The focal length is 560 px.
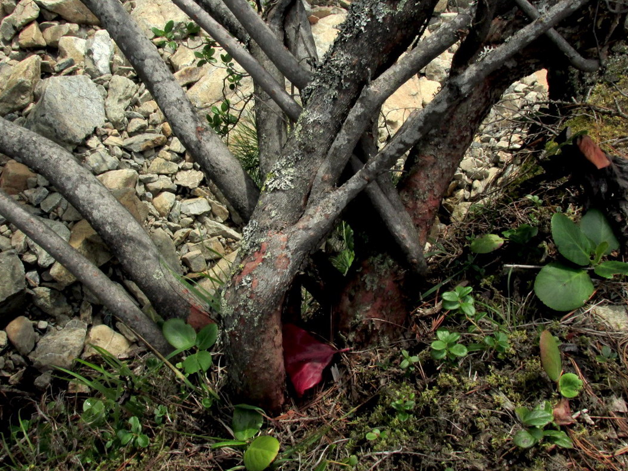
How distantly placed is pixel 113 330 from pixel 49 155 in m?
0.88

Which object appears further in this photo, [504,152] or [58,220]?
[504,152]

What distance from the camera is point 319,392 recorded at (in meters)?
1.97

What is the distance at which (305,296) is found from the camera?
2.53 m

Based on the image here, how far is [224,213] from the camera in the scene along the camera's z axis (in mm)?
3208

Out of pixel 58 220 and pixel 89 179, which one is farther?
pixel 58 220

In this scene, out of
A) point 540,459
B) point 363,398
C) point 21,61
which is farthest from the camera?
point 21,61

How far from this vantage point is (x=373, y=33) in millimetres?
1802

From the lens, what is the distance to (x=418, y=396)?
1819mm

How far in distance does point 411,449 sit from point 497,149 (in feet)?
7.59

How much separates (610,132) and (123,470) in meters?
2.33

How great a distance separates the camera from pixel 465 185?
336 centimetres

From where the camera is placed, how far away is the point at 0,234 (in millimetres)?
2731

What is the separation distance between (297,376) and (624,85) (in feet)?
6.60

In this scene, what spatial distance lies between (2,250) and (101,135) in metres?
0.88

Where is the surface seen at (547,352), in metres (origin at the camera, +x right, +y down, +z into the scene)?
(0.72, 0.36, 1.75)

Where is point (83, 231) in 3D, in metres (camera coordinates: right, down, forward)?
(-1.13, -0.02, 2.71)

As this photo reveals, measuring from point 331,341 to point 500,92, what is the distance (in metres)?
1.13

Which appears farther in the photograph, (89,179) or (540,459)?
(89,179)

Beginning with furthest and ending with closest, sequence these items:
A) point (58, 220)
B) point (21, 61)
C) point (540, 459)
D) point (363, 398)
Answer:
1. point (21, 61)
2. point (58, 220)
3. point (363, 398)
4. point (540, 459)

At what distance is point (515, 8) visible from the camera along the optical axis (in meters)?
2.09

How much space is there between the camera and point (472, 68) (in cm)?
163

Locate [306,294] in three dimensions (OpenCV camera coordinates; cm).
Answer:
(-4, 27, 254)
